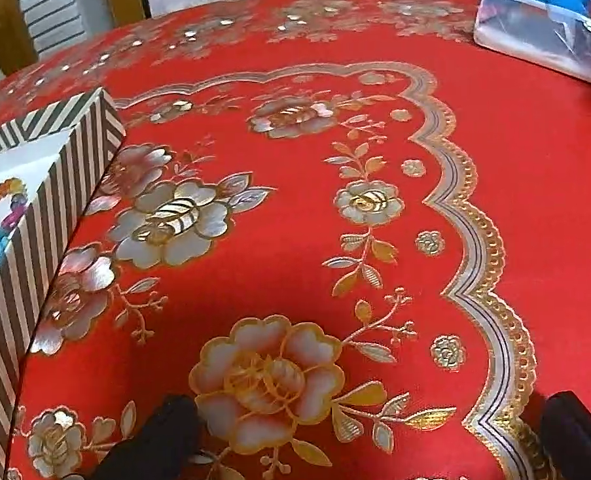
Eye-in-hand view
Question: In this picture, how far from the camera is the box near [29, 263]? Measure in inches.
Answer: Roughly 5.6 inches from the viewpoint.

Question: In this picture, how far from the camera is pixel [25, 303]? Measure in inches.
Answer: Roughly 5.4 inches from the viewpoint.

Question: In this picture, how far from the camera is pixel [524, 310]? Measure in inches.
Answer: Roughly 4.7 inches from the viewpoint.

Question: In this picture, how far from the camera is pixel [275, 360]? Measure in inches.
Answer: Roughly 4.9 inches from the viewpoint.

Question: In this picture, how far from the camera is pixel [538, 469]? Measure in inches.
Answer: Roughly 3.3 inches from the viewpoint.

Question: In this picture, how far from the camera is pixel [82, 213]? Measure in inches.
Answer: Roughly 7.5 inches from the viewpoint.

